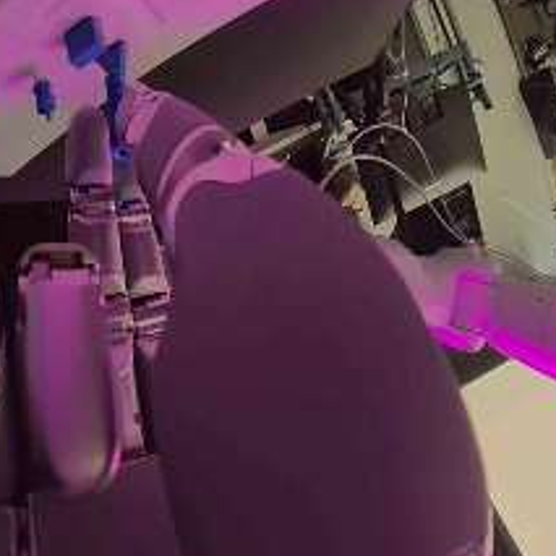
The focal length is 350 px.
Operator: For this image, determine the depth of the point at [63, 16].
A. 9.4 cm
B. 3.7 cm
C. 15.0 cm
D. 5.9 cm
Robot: C
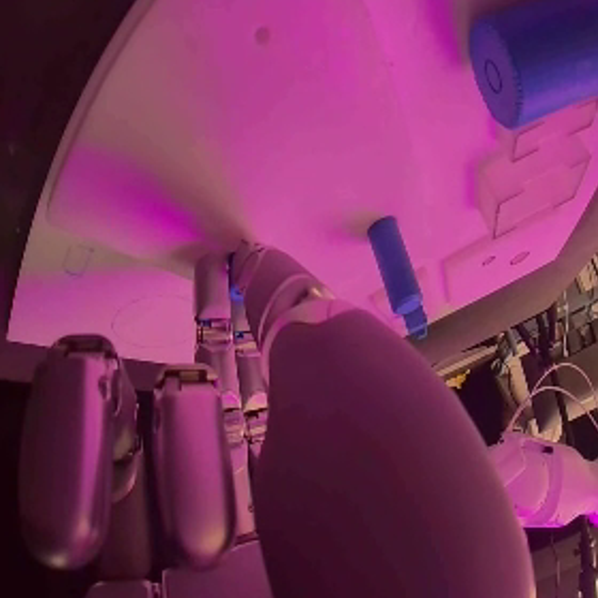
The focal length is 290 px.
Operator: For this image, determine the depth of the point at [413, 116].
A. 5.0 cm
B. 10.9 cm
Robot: B
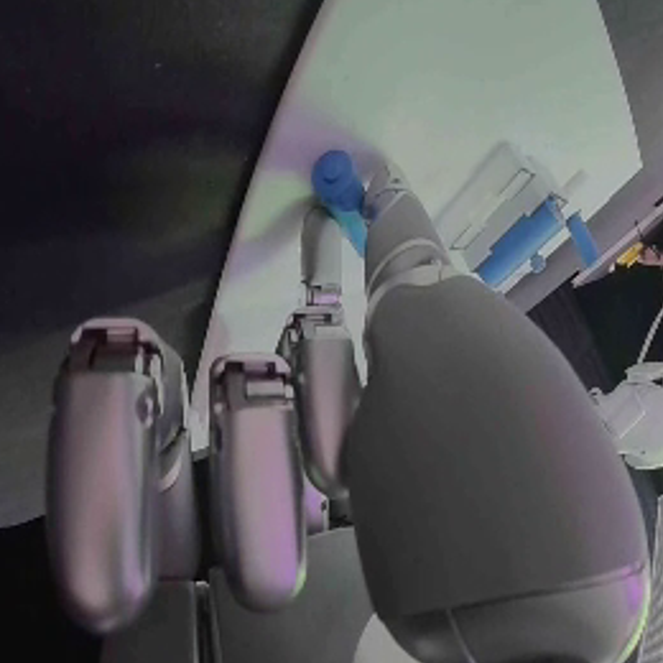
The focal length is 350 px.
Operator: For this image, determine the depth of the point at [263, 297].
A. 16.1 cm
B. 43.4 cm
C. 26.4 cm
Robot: A
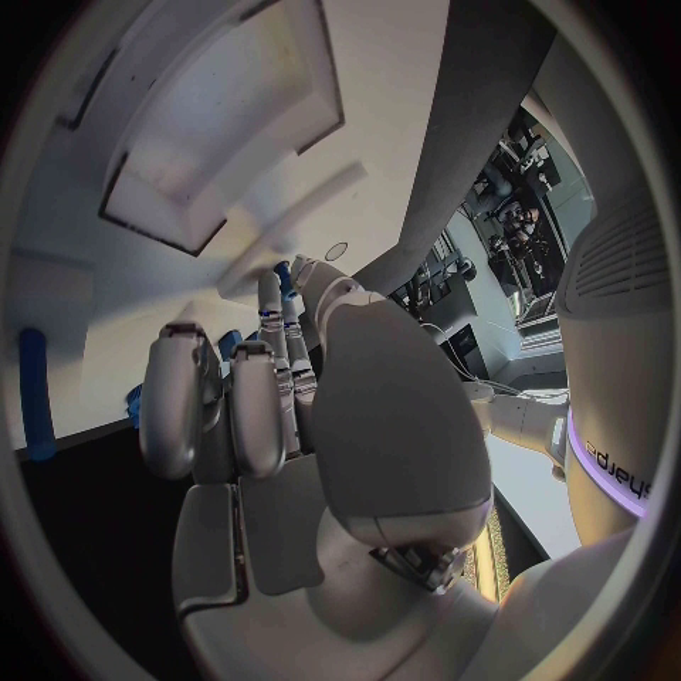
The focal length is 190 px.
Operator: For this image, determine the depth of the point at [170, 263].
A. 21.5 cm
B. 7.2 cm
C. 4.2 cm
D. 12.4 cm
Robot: B
